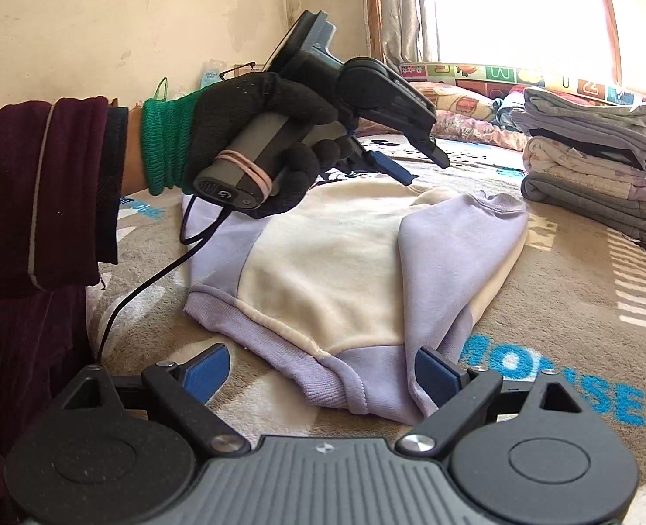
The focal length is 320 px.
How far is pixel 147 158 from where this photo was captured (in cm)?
18.2

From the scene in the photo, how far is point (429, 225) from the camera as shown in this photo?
0.976ft

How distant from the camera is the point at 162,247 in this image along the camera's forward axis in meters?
0.350

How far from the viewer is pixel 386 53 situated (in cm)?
161.8

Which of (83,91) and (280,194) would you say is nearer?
(280,194)

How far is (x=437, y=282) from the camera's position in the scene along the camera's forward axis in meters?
0.215

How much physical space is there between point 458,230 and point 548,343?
15.5 cm

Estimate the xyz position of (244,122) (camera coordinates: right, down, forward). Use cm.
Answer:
(-4.8, -8.7, 18.5)

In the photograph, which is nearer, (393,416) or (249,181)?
(393,416)

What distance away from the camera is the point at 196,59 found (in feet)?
5.409

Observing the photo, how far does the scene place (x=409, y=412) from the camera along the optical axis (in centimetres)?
14.1

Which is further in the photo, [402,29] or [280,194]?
[402,29]

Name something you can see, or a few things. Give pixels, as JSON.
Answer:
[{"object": "cable", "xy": [152, 279]}]

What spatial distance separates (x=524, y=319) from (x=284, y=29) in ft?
8.695

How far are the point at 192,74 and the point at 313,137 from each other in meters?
1.983

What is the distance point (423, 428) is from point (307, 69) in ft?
0.708

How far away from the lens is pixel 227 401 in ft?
0.534

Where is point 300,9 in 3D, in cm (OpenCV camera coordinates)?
(-16.6, -191.6, 192.2)
